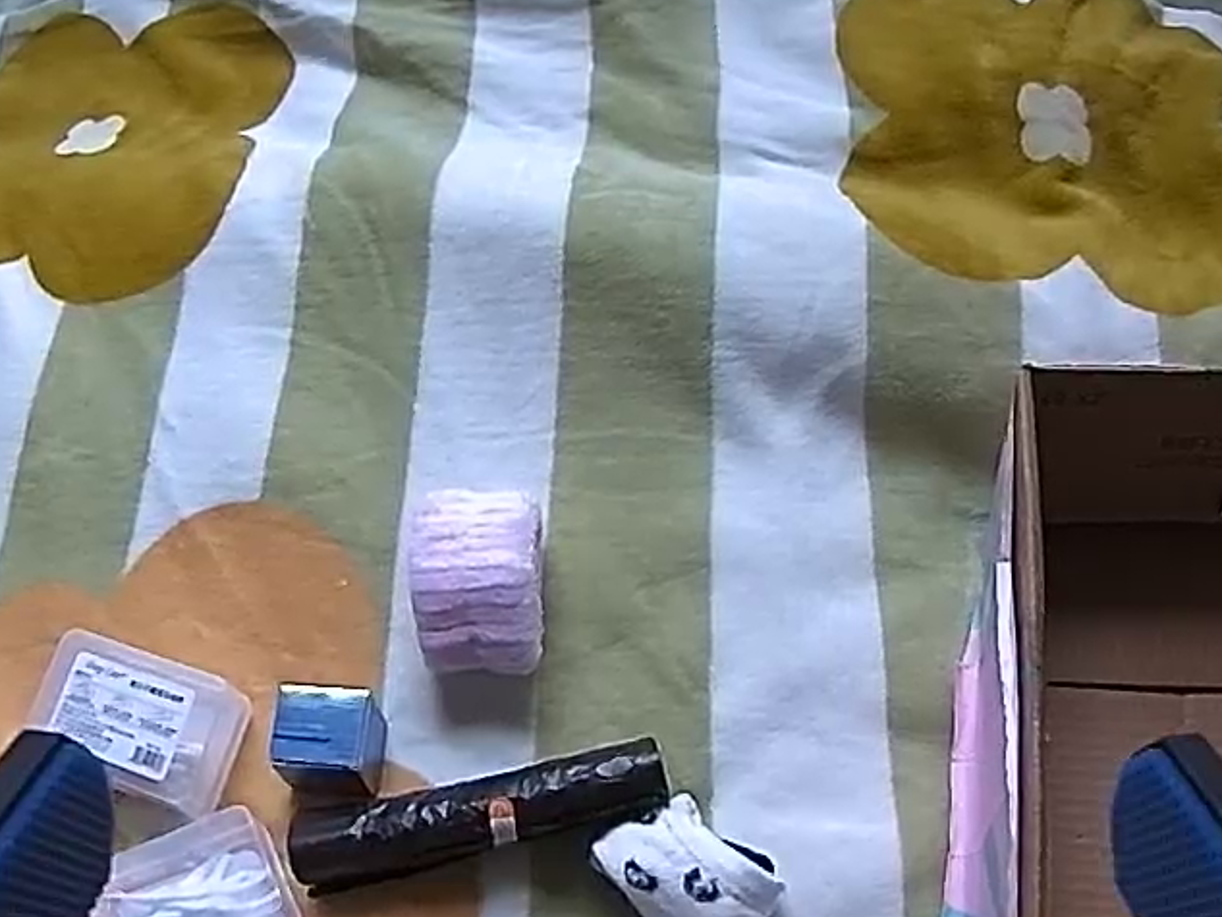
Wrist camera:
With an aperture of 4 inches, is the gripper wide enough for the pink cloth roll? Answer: yes
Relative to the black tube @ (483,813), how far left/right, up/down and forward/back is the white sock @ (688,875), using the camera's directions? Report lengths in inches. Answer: 2.9 to the right / 0.5 down / 1.1 back
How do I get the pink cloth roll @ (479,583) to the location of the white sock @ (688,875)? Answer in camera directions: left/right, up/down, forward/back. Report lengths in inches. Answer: 3.1 to the right / 3.7 down / 2.6 back
